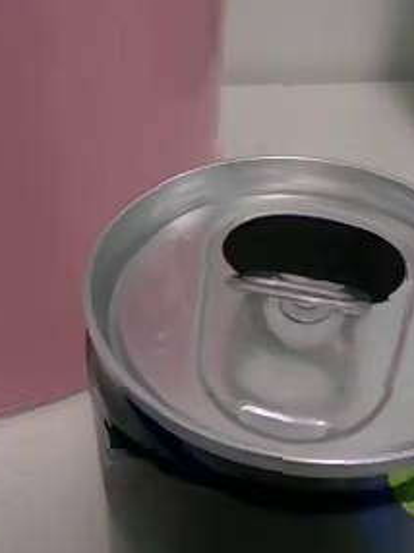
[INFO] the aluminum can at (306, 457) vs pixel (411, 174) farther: Pixel (411, 174)
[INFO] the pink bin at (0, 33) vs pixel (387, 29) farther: Pixel (387, 29)
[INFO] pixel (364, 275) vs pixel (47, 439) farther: Pixel (47, 439)
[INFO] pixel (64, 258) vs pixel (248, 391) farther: Pixel (64, 258)
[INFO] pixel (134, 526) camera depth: 9 centimetres
